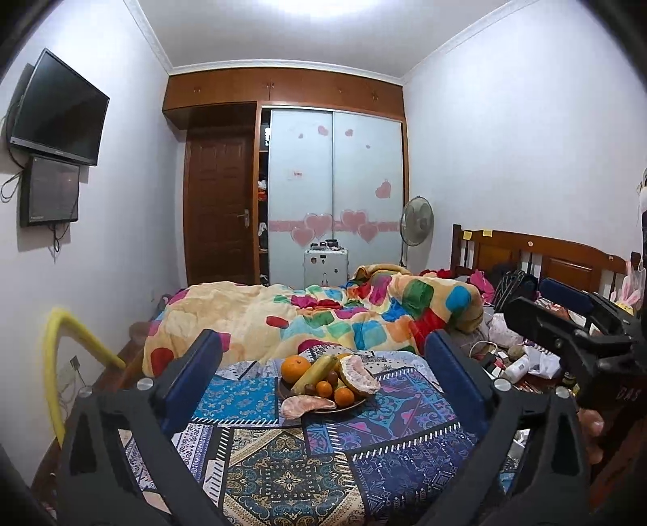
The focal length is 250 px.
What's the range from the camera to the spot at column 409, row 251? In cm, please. 238
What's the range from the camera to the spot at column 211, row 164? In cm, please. 256
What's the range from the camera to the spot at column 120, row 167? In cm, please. 125
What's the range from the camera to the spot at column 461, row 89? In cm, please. 141
